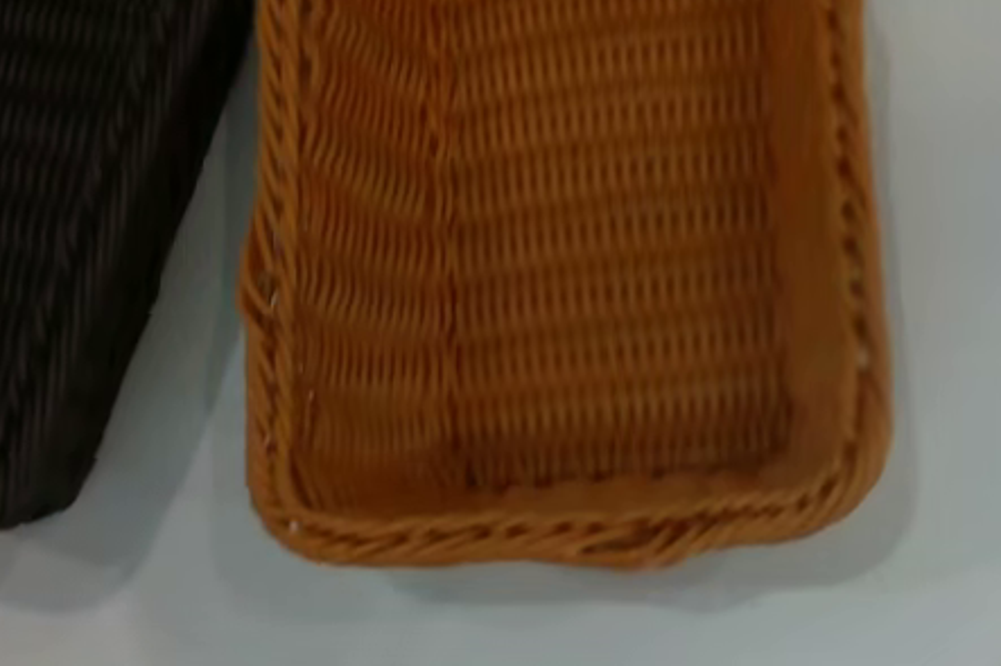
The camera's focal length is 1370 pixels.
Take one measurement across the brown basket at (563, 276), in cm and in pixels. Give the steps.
Real size ≈ 20.1 cm
Edges: (254, 223), (875, 223)
Size in pixels = 875 - 254 = 621 px
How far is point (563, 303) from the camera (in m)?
0.506
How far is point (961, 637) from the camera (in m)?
0.451
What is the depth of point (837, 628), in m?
0.461
